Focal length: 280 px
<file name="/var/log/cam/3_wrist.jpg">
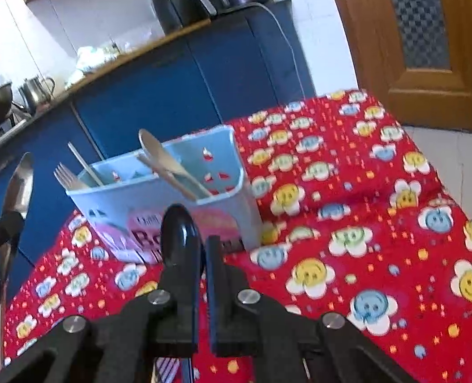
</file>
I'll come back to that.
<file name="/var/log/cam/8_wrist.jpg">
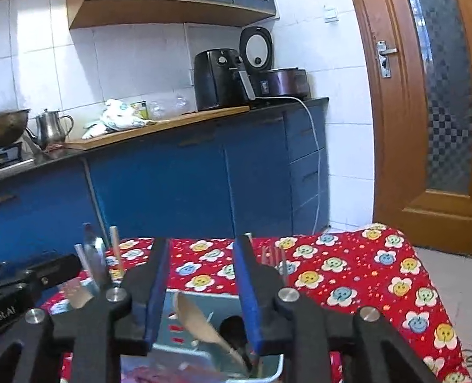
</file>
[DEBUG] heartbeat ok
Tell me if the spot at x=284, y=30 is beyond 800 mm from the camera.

yes

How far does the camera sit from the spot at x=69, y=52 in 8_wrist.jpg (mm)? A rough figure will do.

924

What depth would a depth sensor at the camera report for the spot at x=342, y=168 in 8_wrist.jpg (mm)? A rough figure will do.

1472

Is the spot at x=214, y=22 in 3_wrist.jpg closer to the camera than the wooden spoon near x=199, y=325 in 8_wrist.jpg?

no

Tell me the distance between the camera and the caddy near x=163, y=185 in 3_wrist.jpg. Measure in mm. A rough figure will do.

228

